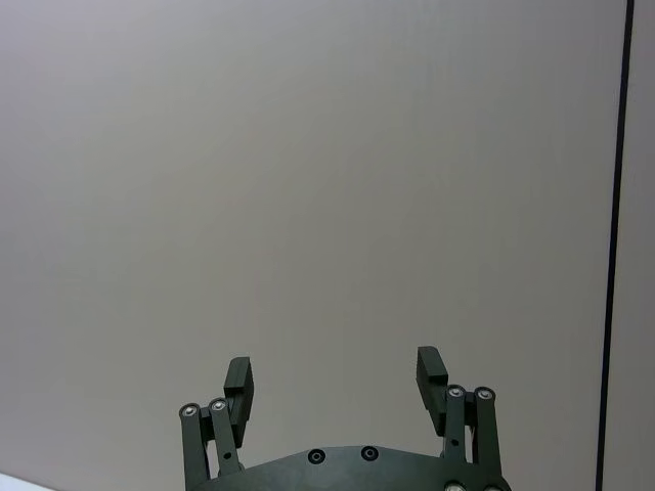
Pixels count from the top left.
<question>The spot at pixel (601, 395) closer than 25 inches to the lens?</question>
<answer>yep</answer>
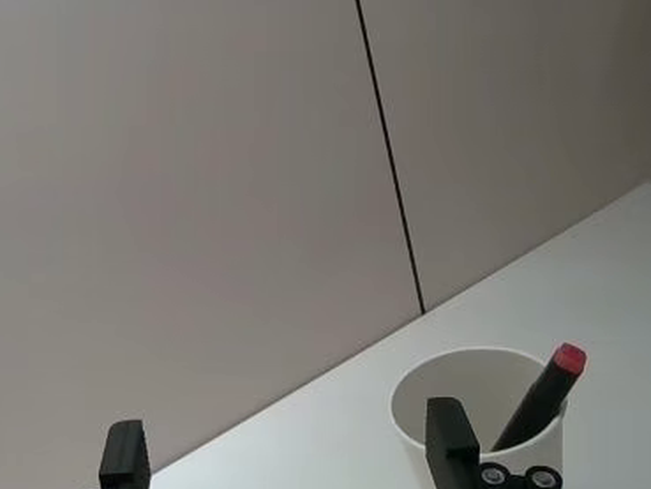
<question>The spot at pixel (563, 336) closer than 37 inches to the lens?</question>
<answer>yep</answer>
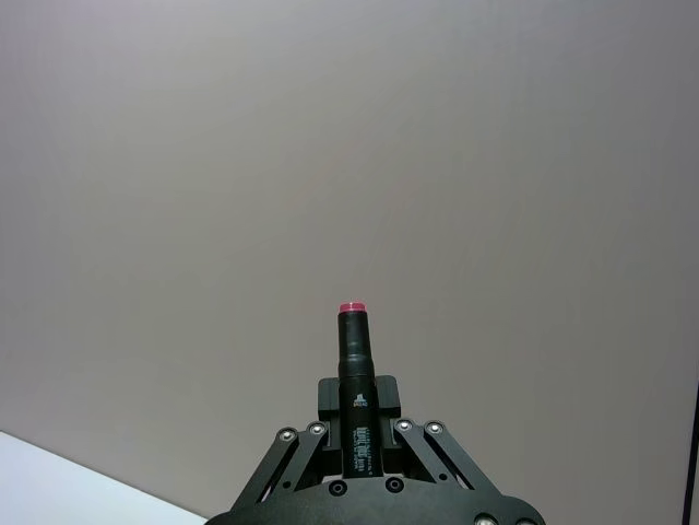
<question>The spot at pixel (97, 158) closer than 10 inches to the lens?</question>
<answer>nope</answer>
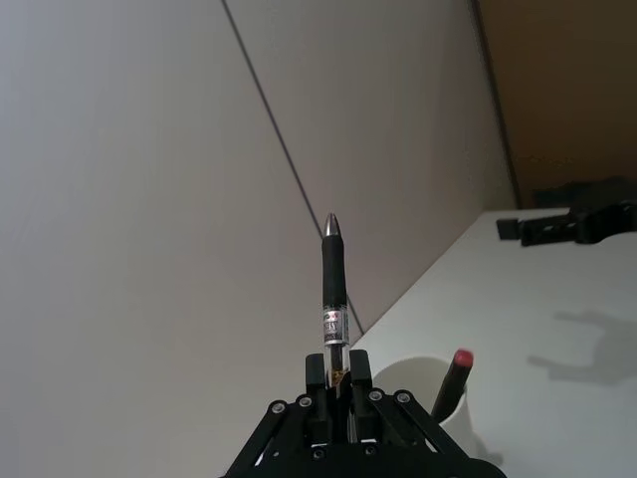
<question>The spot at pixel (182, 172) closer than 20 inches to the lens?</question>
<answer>yep</answer>
